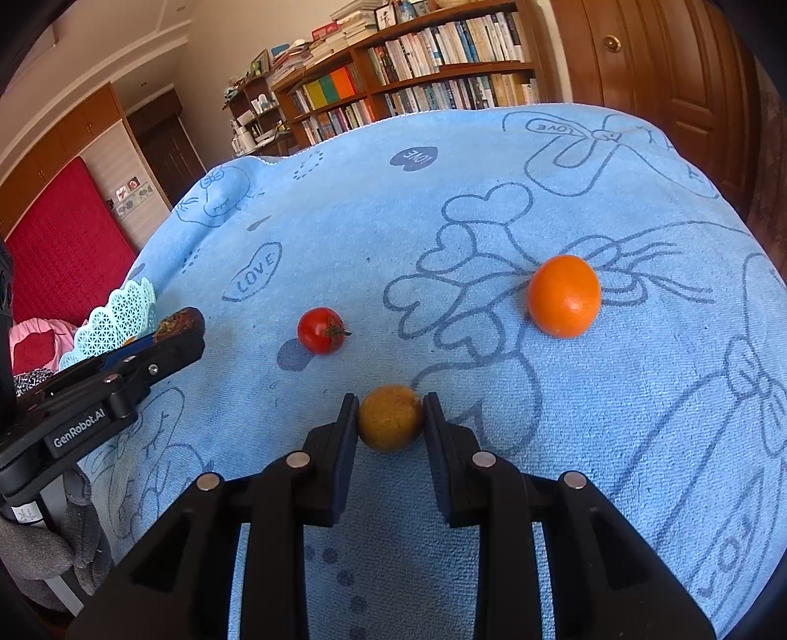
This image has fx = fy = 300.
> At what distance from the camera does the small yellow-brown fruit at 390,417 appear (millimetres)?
106 millimetres
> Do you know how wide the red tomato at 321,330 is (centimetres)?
2.8 centimetres
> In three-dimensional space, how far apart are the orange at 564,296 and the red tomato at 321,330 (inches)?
4.9 inches
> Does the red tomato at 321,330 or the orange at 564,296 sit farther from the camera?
the red tomato
